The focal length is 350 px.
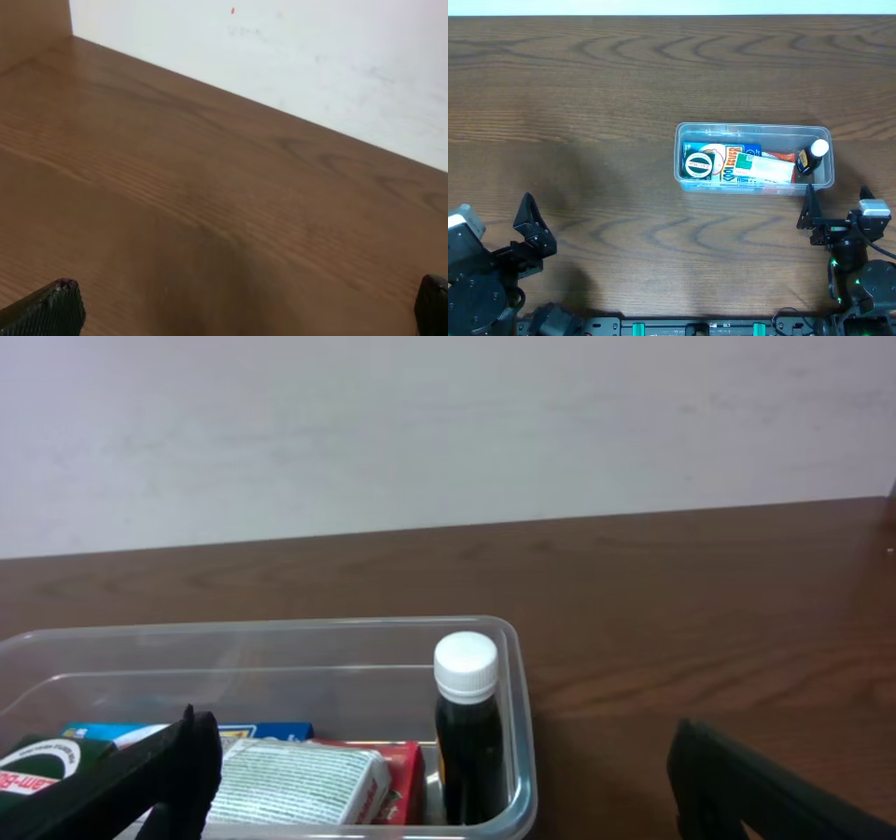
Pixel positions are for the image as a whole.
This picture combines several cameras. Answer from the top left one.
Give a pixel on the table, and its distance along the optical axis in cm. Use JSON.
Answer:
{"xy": [216, 192], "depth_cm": 55.5}

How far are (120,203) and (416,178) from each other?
0.541 metres

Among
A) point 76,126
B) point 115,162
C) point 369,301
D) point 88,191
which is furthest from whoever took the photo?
point 76,126

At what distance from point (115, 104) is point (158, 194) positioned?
22.8 cm

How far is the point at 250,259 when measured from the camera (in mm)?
480

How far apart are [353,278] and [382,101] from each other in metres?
0.345

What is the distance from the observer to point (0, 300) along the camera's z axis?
1.297ft

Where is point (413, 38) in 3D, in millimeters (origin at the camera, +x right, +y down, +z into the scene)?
(312, -213, 561)

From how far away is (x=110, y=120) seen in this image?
0.633 meters

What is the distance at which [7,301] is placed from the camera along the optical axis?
0.395 m

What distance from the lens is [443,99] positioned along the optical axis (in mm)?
602

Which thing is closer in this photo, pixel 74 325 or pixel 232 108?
pixel 74 325

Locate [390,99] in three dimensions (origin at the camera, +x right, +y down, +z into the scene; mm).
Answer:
(308, -128, 638)

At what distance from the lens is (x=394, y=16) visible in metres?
0.552

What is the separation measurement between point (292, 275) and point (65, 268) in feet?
0.946

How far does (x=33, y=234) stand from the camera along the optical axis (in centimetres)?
45.6

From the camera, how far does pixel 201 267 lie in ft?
1.513

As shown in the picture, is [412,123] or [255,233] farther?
[412,123]
